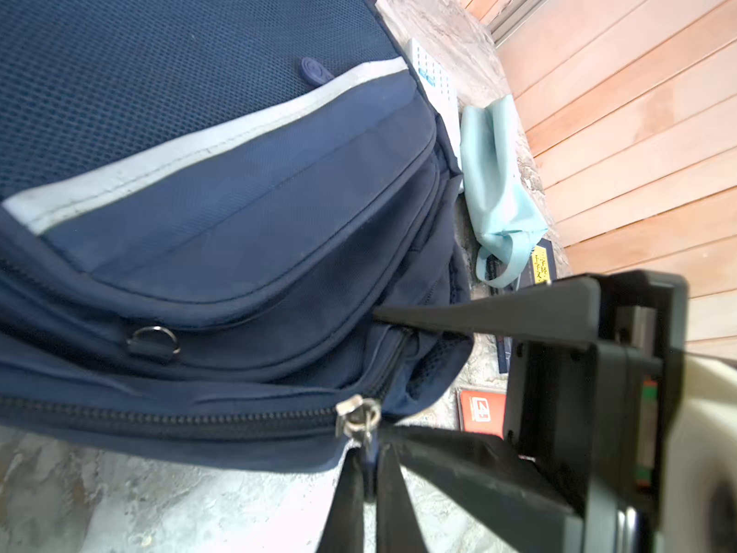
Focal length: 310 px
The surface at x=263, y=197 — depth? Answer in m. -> Around 0.116 m.
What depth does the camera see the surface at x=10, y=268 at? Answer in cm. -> The depth is 7.4 cm.
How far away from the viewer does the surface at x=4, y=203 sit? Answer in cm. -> About 7.2 cm.
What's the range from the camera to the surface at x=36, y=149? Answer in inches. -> About 3.1 in from the camera.
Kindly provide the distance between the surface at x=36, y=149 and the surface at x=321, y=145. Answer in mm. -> ~95 mm
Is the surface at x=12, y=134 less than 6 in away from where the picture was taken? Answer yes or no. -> Yes.
